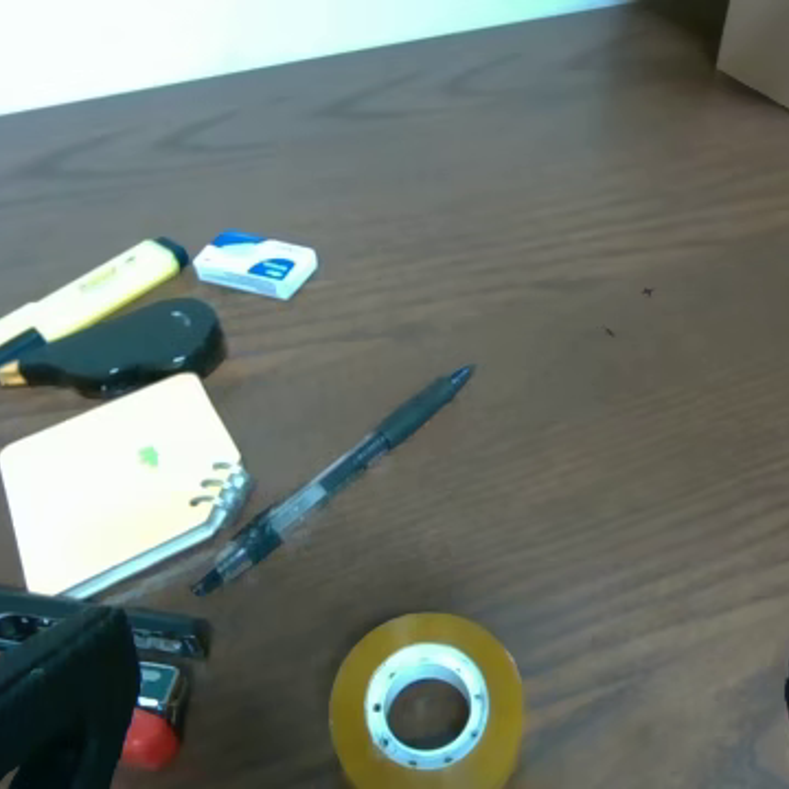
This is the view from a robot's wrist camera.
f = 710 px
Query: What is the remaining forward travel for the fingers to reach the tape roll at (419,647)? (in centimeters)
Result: 8.8 centimeters
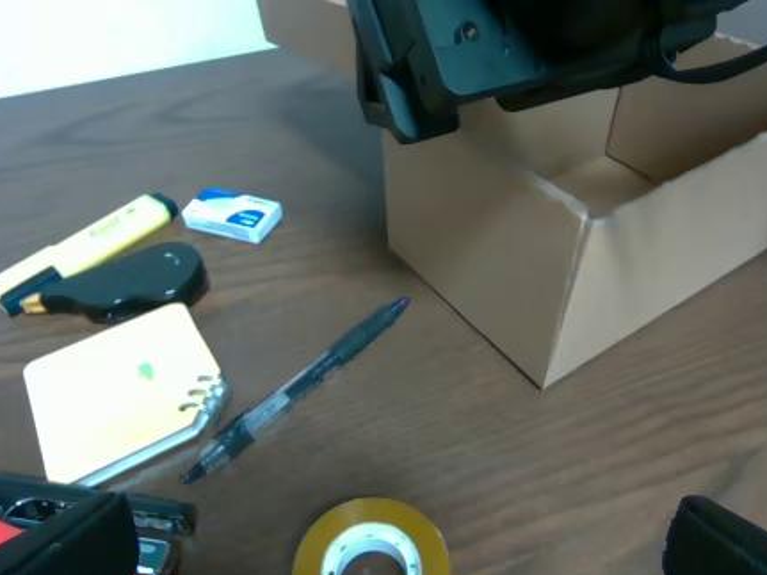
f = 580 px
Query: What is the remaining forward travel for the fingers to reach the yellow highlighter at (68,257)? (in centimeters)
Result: 24.2 centimeters
